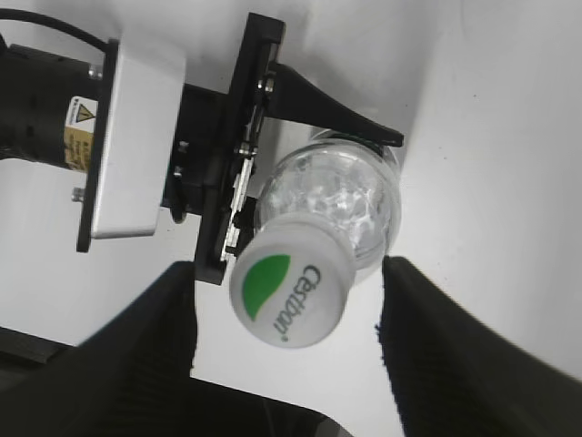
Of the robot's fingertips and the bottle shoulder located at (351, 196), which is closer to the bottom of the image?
The robot's fingertips.
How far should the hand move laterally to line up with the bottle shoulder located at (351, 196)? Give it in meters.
Right: 0.022 meters.
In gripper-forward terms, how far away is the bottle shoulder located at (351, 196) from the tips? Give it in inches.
1.5 inches.
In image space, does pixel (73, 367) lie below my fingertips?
Yes.
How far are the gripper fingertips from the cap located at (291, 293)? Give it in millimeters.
15 millimeters.
